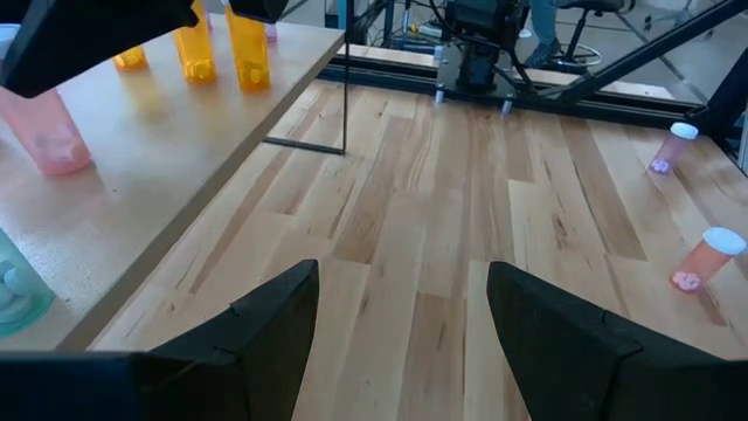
Quick check: fingertips to the white cap at column 722, row 240, along the approach axis, how far?
A: 5.5 centimeters
B: 19.0 centimeters
C: 10.2 centimeters
B
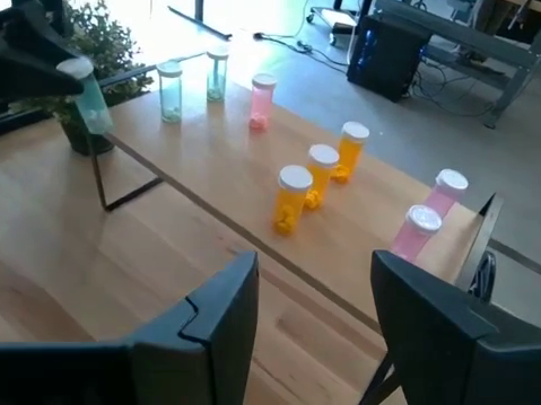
Quick check: fingertips to the pink white-capped medicine bottle at column 264, row 81, along the approach axis, how far?
A: 87.8 centimeters
B: 32.0 centimeters
C: 53.0 centimeters
B
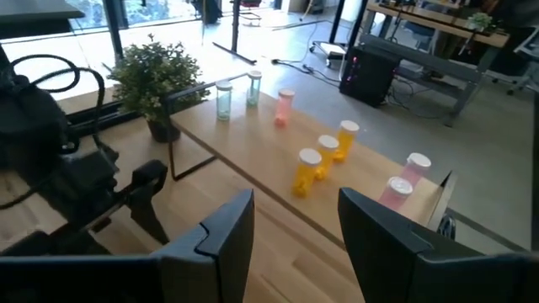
Quick check: fingertips to the white cap at column 309, row 156, along the approach axis, how far?
A: 20.2 centimeters
B: 9.2 centimeters
C: 6.2 centimeters
D: 13.6 centimeters
A
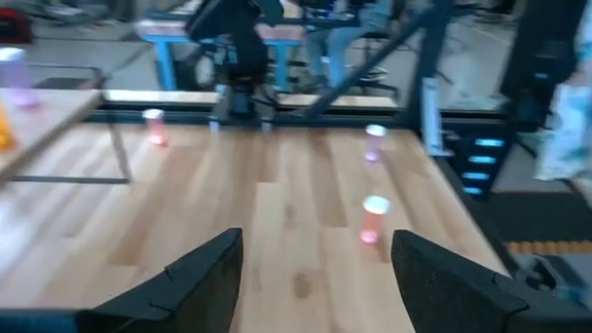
Quick check: fingertips to the pink bottle at column 11, row 70, along the approach axis, how far?
A: 10.7 centimeters
B: 29.6 centimeters
C: 17.8 centimeters
D: 6.5 centimeters
B
